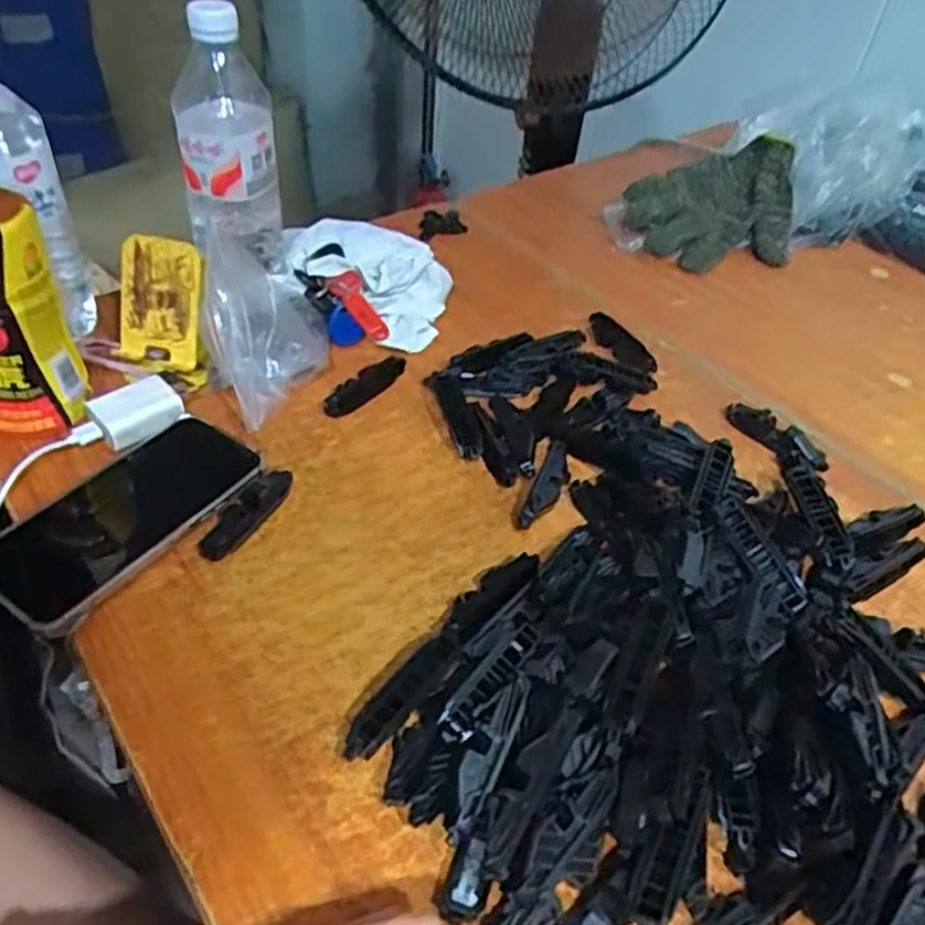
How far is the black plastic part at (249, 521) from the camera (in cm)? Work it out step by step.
Opposite edges: (287, 470), (203, 558)
True size: about 7.7 cm
Size in pixels = sqrt((287 - 203)^2 + (558 - 470)^2) = 122 px
Focal length: about 780 px
Distance from the camera = focal length * true size / size in pixels = 780 * 7.7 / 122 = 49.2 cm
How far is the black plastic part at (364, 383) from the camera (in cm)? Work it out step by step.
Opposite edges: (324, 413), (405, 358)
True size: about 7.4 cm
Size in pixels = sqrt((405 - 324)^2 + (413 - 358)^2) = 98 px
Distance from the camera = focal length * true size / size in pixels = 780 * 7.4 / 98 = 58.9 cm
